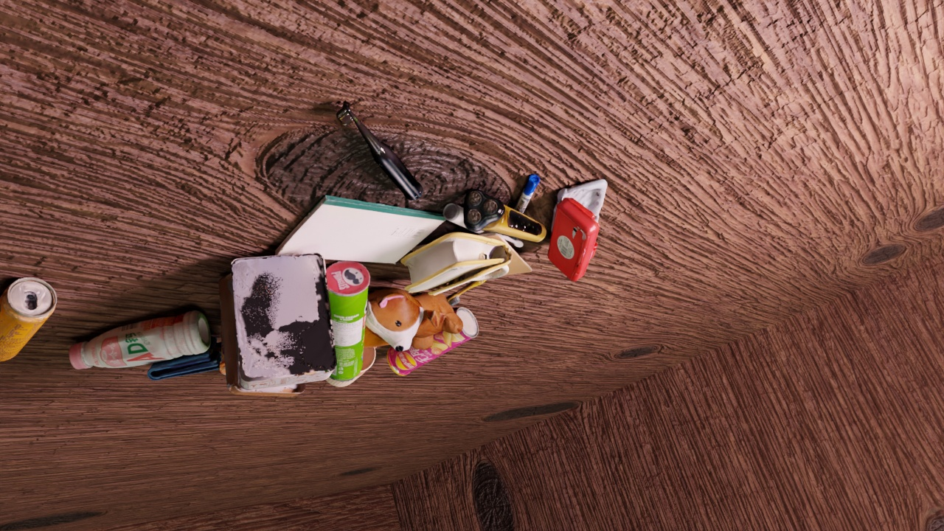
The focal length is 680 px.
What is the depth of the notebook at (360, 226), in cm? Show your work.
Opposite edges: (276, 253), (443, 219)
Physical size parallel to the image plane ~ 24.6 cm
Size in pixels = sqrt((443 - 276)**2 + (253 - 219)**2) = 170 px
Distance = focal length * physical size / size in pixels = 680 * 24.6 / 170 = 98.4 cm
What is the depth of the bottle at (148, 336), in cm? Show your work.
Opposite edges: (69, 357), (209, 329)
Physical size parallel to the image plane ~ 22.0 cm
Size in pixels = sqrt((209 - 69)**2 + (357 - 329)**2) = 143 px
Distance = focal length * physical size / size in pixels = 680 * 22.0 / 143 = 104.6 cm
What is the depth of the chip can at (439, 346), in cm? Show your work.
Opposite edges: (390, 368), (475, 316)
Physical size parallel to the image plane ~ 21.2 cm
Size in pixels = sqrt((475 - 390)**2 + (368 - 316)**2) = 100 px
Distance = focal length * physical size / size in pixels = 680 * 21.2 / 100 = 144.2 cm
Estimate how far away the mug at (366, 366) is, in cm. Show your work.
Opposite edges: (332, 385), (375, 349)
Physical size parallel to the image plane ~ 11.6 cm
Size in pixels = sqrt((375 - 332)**2 + (385 - 349)**2) = 56 px
Distance = focal length * physical size / size in pixels = 680 * 11.6 / 56 = 140.9 cm
